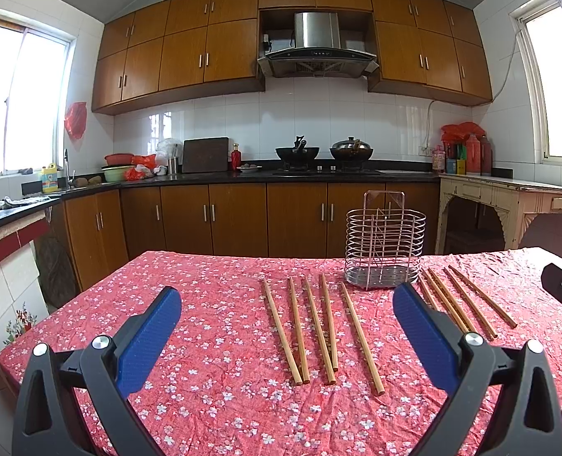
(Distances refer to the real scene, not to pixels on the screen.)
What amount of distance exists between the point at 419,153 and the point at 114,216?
8.301 ft

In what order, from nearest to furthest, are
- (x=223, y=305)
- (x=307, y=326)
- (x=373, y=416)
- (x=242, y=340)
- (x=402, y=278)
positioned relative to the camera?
(x=373, y=416) < (x=242, y=340) < (x=307, y=326) < (x=223, y=305) < (x=402, y=278)

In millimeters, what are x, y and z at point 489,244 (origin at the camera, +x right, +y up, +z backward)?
(1176, -116, -1090)

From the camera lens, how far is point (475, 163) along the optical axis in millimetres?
1551

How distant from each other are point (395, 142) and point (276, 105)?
105.4 cm

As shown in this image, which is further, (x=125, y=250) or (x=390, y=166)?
(x=390, y=166)

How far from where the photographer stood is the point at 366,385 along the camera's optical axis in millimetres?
220

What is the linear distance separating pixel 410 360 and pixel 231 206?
4.791ft

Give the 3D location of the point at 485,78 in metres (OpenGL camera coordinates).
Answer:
(1.753, 1.253, -1.366)

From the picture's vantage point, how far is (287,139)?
2.01 metres

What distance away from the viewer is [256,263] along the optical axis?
563mm

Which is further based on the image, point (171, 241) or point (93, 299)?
point (171, 241)

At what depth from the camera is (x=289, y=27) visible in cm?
170.1

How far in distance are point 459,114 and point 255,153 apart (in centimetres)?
197.7

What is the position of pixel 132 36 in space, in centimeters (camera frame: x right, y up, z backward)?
(-135.4, 168.3, -150.0)

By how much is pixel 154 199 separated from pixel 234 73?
1.06 m

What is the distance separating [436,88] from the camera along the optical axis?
4.928ft

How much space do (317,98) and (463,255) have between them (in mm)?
1796

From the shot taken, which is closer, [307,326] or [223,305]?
[307,326]

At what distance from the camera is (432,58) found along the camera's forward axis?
139.6 centimetres

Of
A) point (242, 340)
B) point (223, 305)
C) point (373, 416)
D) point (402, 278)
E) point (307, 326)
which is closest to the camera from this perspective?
point (373, 416)

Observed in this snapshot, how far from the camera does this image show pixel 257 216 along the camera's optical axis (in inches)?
63.09

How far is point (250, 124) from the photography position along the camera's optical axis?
2006mm
